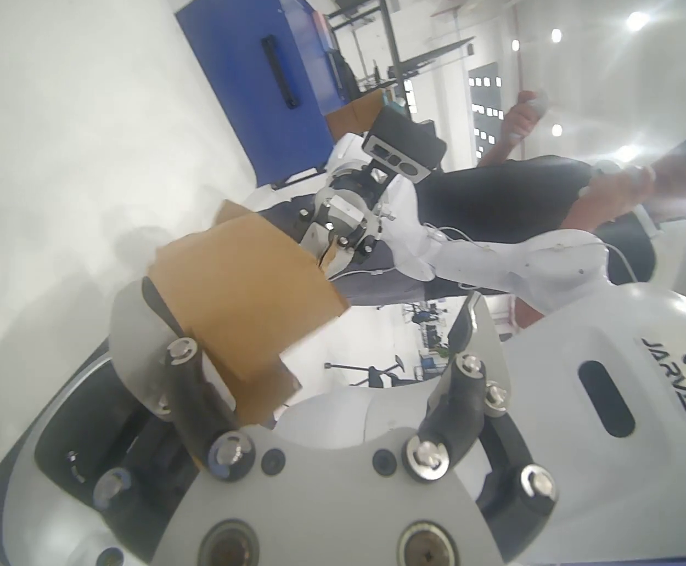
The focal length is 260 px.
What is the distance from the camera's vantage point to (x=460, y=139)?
15.840ft

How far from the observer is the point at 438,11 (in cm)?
427.7

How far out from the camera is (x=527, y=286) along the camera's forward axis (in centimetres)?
45.4

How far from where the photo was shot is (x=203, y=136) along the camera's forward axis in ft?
1.52

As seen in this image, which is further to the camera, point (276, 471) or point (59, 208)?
point (59, 208)

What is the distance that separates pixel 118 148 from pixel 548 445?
0.58 meters

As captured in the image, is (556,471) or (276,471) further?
(556,471)

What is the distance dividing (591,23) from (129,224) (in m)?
5.66

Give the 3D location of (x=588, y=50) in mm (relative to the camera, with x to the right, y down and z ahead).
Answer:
(3399, -3203, 3239)

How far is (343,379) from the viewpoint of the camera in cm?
255.8

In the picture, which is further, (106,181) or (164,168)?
(164,168)

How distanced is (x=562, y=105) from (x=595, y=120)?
2.331 ft

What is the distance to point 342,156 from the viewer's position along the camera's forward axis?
1.206ft

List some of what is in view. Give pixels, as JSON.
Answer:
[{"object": "carton", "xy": [239, 282]}]

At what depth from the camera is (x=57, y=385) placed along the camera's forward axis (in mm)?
211

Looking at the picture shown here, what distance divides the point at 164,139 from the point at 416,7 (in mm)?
6260

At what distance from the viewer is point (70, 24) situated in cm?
25.6

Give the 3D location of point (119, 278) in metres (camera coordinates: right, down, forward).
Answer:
(-0.257, -0.005, 0.284)
